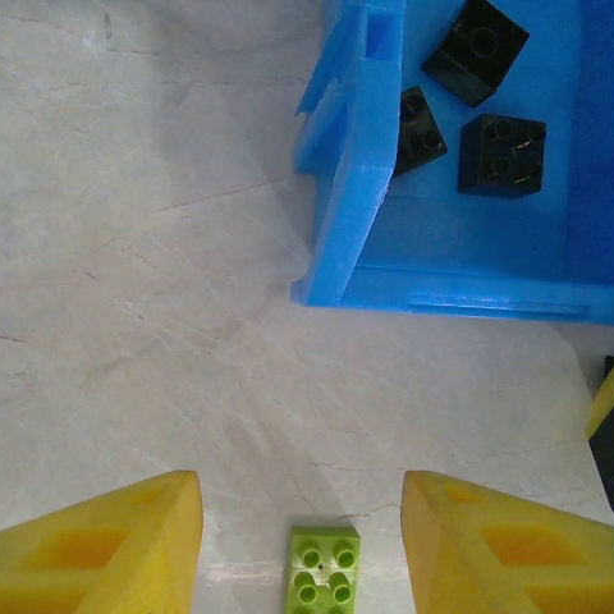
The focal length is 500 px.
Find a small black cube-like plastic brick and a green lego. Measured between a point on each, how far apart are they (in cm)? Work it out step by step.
Small black cube-like plastic brick: at (473, 58), depth: about 21.8 cm
Green lego: at (322, 566), depth: about 22.5 cm
Difference across the image: about 23.5 cm
Depth difference = 22.5 - 21.8 = 0.7 cm
Distance = sqrt(difference across the image^2 + depth difference^2) = sqrt(23.5^2 + 0.7^2) = 23.5 cm
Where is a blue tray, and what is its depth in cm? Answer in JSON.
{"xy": [613, 243], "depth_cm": 21.8}
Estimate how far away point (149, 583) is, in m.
0.063
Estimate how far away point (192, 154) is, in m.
0.221
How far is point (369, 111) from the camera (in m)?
0.120
